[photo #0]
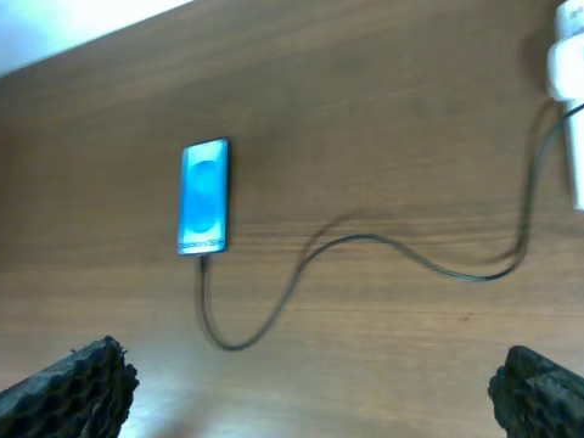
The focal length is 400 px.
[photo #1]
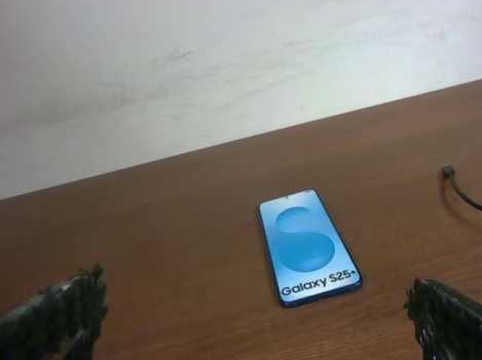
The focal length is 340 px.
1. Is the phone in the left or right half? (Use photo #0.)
left
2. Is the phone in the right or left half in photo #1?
right
